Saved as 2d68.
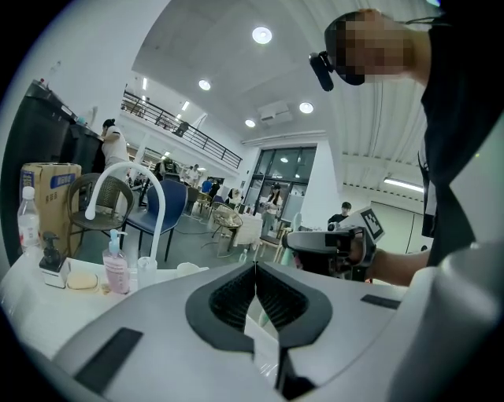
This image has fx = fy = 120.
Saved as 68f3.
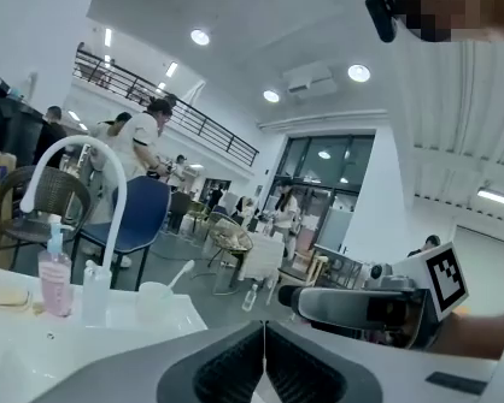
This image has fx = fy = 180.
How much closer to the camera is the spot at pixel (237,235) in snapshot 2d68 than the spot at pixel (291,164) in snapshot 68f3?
4.54 meters.

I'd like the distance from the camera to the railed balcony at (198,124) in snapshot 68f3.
5.88 meters.

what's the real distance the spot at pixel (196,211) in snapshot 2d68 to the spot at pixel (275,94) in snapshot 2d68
5.32 meters.

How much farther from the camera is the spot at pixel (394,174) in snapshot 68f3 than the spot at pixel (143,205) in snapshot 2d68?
1.20 meters.

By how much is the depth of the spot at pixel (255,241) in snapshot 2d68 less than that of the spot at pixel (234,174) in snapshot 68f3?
4.79 meters.

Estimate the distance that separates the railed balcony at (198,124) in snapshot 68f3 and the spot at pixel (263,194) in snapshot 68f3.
3.23 meters.

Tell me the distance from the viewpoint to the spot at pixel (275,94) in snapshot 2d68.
3.63 meters.

